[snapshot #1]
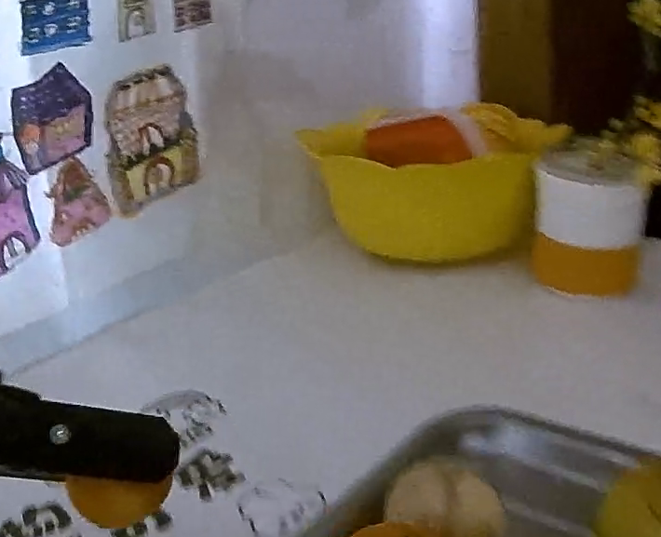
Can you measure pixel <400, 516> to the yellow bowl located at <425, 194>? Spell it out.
Two hundred eighty-one millimetres.

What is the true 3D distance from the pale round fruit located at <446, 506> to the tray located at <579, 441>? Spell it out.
One hundred millimetres.

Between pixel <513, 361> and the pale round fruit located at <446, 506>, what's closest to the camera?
The pale round fruit located at <446, 506>.

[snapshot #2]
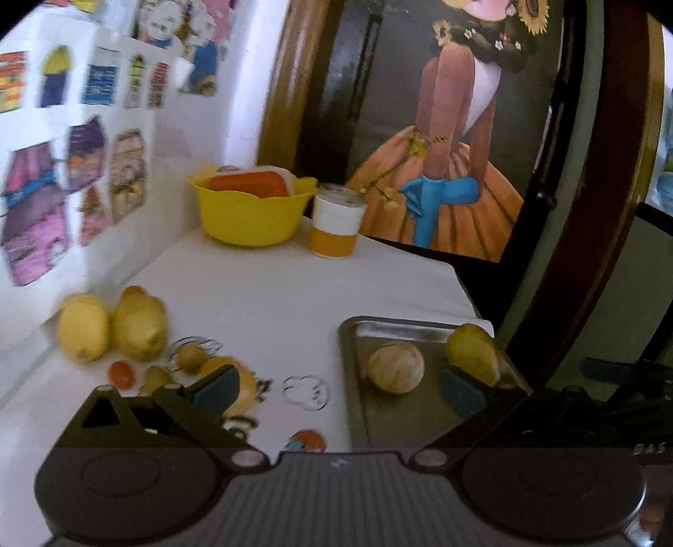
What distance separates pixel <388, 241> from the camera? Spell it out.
Nine hundred nineteen millimetres.

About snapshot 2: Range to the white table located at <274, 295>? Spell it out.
Three hundred eighty-one millimetres.

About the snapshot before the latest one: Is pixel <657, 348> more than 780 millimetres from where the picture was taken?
No.

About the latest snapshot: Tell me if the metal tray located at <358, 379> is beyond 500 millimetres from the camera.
No.

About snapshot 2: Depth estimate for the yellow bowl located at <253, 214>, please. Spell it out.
Four hundred fourteen millimetres.

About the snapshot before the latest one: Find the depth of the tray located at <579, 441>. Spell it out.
Three hundred twenty millimetres.

